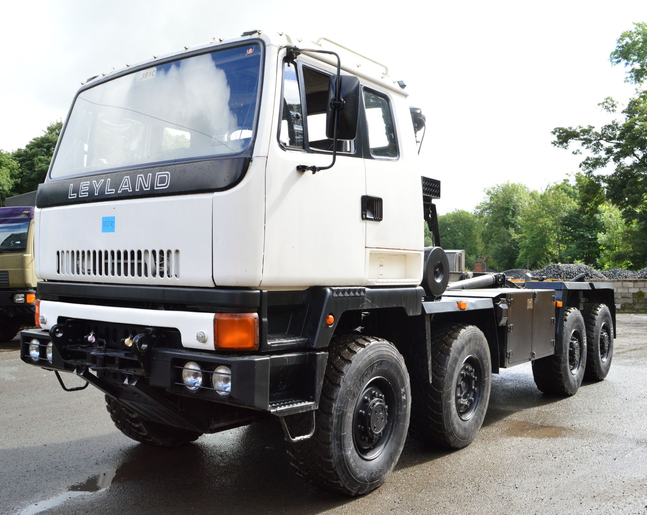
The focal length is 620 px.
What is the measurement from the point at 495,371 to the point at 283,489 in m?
2.69

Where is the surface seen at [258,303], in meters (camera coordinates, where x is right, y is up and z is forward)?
(-0.36, -0.26, 3.45)

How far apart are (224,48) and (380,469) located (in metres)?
2.92

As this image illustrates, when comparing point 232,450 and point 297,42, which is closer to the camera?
point 297,42

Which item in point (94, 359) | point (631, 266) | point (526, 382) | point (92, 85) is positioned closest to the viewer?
point (94, 359)

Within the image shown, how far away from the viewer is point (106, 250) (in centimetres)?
395

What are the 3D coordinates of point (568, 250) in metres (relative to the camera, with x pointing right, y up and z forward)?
(22.83, 0.66, 57.72)

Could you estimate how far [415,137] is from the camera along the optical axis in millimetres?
4977

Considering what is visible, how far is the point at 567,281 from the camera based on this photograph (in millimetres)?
7645

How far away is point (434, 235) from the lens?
5.91 m

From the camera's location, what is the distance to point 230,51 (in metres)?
3.84

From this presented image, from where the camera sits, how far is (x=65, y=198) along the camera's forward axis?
13.9 ft

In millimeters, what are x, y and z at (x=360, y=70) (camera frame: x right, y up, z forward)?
(263, 1334, 4422)

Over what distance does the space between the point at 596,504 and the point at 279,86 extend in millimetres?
3291

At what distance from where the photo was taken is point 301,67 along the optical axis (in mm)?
3863

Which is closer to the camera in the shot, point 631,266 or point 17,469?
point 17,469

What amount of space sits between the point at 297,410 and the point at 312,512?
0.78 meters

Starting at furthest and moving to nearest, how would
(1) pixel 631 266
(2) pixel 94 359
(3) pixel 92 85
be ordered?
(1) pixel 631 266 → (3) pixel 92 85 → (2) pixel 94 359

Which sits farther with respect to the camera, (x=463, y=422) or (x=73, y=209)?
(x=463, y=422)

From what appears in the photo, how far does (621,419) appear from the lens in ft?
20.4

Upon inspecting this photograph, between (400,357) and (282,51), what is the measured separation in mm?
2185

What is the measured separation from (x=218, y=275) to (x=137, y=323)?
643 millimetres

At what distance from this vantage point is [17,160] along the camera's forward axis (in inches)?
1655
